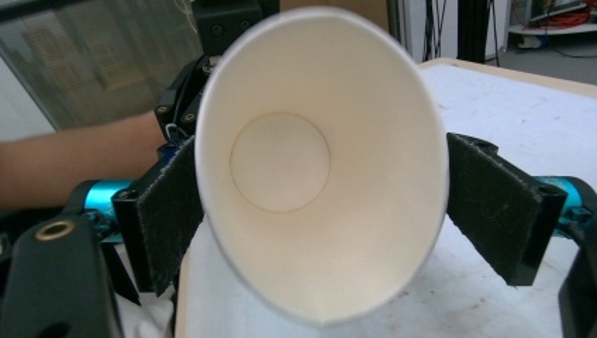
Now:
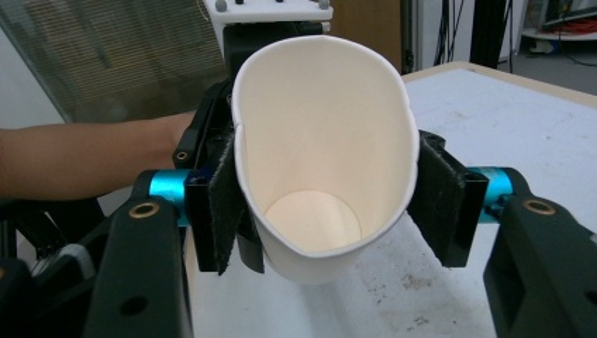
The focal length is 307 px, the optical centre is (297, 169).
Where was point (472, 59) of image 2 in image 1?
[459, 56]
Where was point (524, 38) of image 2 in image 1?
[511, 35]
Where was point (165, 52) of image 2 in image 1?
[160, 70]
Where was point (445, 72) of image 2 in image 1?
[429, 68]
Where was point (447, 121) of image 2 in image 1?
hidden
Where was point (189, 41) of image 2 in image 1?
[183, 58]
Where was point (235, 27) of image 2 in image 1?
moved
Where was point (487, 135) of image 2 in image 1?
[467, 123]
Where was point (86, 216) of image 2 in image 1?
hidden
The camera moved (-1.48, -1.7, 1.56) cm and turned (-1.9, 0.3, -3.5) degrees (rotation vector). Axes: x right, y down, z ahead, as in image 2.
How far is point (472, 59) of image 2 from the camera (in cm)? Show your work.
Same point in image 1: (459, 56)
Lens distortion: small
Without the rotation = (459, 56) rotated by (1.9, -0.3, 3.5) degrees = (466, 55)
Parallax in x = 466 − 472 = -6 px, too small to triangulate
Depth ≈ 126.4 cm
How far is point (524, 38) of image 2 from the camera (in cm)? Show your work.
Same point in image 1: (511, 35)
Lens distortion: small
Without the rotation = (511, 35) rotated by (1.9, -0.3, 3.5) degrees = (520, 37)
Parallax in x = 520 − 524 = -4 px, too small to triangulate
Depth ≈ 244.5 cm
